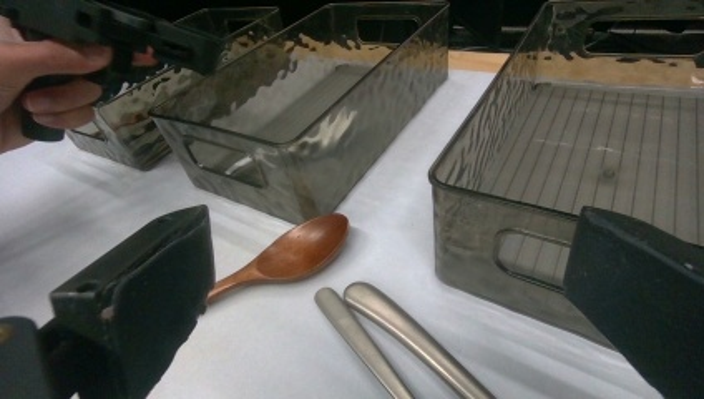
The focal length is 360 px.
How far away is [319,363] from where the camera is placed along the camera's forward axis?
0.189m

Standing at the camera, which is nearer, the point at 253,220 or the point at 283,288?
the point at 283,288

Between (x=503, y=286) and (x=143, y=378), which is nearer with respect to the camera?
(x=143, y=378)

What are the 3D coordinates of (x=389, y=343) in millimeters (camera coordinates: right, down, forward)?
(20, 76, 190)

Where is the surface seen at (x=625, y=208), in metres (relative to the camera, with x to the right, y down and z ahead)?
(0.171, 0.006, 0.224)

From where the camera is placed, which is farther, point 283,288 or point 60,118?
point 60,118

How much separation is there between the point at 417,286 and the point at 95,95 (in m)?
0.259

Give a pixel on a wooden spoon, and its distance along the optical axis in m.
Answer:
(299, 248), 0.232 m

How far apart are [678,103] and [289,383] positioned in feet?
1.171

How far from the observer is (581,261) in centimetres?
8.0

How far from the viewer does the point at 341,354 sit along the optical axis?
0.191m

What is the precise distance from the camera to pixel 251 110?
1.218 ft

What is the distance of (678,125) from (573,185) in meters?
0.109

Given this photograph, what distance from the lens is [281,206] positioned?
262 mm

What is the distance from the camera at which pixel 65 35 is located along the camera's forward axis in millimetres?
214

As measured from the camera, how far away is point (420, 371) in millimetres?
176

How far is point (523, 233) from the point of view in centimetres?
15.1

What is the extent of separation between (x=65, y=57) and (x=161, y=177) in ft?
0.469
